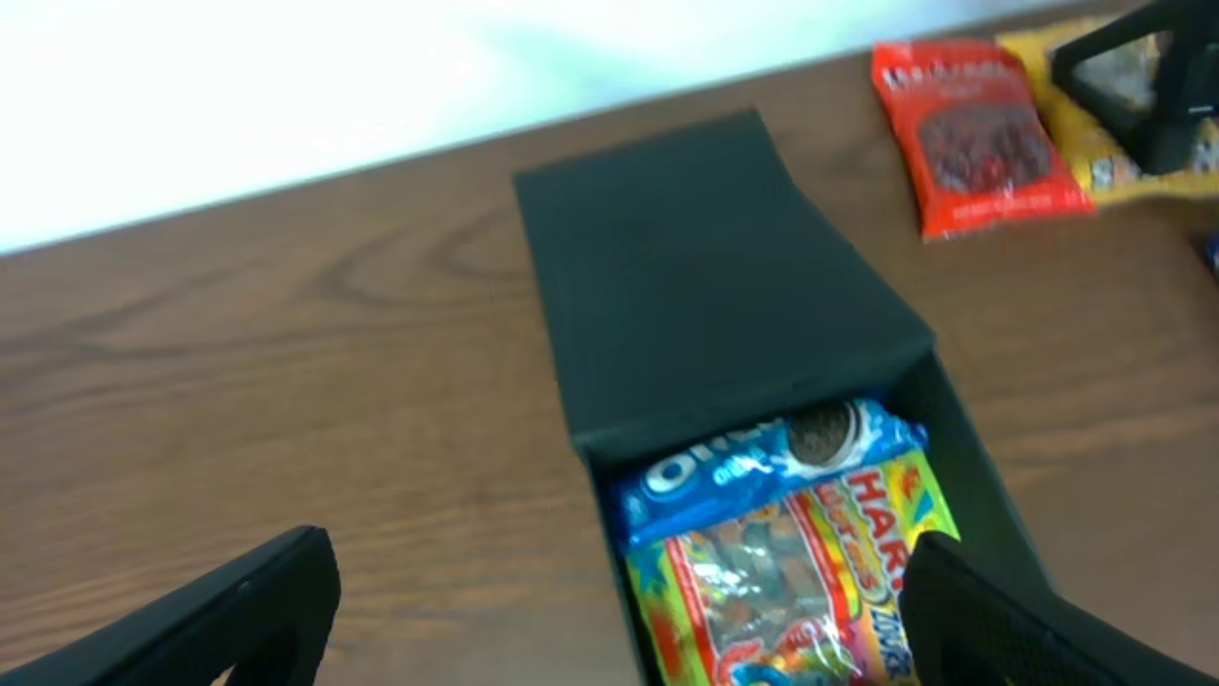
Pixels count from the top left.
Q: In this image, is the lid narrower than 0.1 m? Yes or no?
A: No.
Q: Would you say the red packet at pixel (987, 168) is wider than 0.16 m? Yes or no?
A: No.
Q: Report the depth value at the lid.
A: 0.370 m.
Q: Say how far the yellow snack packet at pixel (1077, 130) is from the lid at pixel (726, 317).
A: 0.300 m.
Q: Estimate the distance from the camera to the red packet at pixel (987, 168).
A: 0.420 m.
